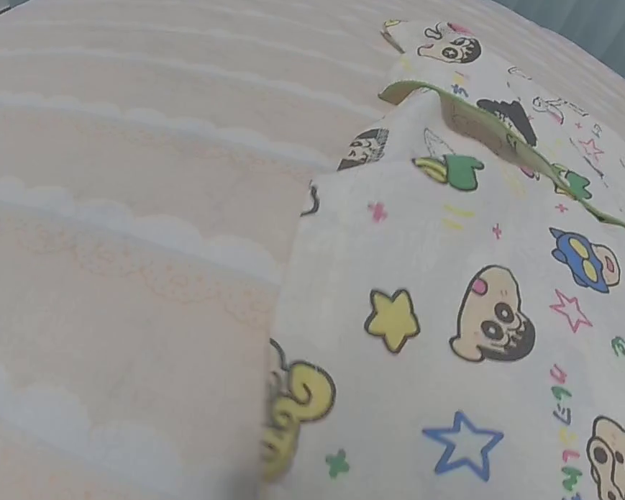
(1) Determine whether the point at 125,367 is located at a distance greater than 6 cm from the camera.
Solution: Yes.
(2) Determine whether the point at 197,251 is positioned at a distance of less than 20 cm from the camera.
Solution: Yes.
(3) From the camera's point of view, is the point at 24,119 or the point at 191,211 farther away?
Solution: point at 24,119
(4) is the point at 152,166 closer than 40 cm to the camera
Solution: Yes.
